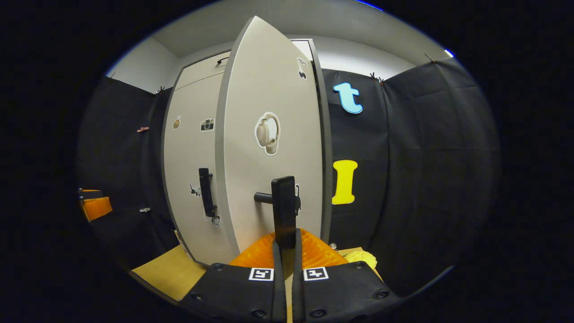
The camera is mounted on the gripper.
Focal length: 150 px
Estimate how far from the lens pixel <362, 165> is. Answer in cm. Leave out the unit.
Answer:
79.9
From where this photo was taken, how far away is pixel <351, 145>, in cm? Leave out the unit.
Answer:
79.4
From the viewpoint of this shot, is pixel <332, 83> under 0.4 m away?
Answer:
no
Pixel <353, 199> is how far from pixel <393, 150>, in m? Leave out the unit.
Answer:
0.468
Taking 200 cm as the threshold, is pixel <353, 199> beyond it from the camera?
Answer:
no
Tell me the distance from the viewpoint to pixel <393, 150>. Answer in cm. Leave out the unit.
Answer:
77.1
